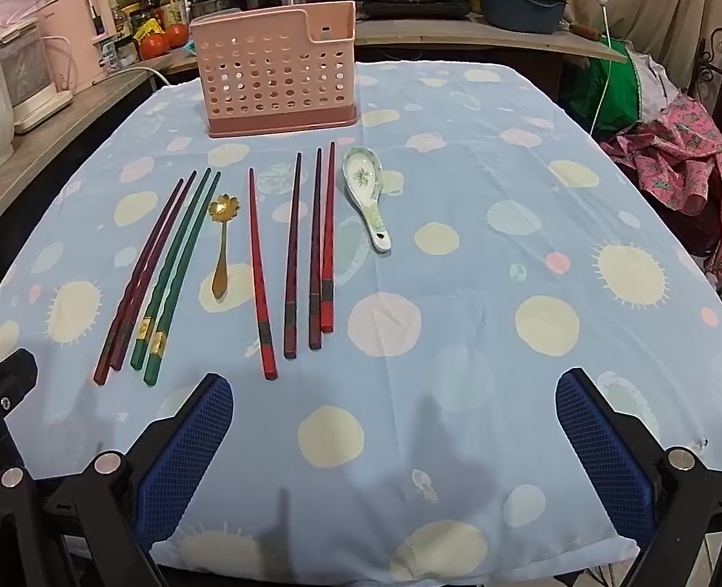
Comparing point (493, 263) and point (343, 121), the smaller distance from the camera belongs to point (493, 263).
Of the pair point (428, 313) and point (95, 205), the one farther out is point (95, 205).
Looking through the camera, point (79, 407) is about 0.214 meters away.
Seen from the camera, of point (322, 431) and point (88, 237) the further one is point (88, 237).
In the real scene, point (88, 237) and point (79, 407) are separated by 0.195 meters, point to point.
